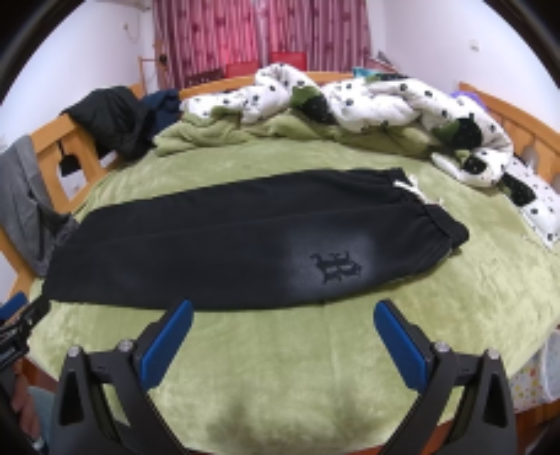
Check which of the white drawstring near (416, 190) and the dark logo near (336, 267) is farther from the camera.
The white drawstring
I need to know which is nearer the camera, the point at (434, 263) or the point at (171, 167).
The point at (434, 263)
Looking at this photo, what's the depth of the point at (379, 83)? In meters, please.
0.54 metres
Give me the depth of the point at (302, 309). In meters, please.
0.27 metres
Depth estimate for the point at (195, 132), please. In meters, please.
0.73 metres
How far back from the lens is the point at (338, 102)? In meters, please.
0.62 metres
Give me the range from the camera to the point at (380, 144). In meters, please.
0.65 metres
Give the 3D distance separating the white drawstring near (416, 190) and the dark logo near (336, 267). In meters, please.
0.27 metres
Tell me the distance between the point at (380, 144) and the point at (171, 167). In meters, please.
0.75 metres
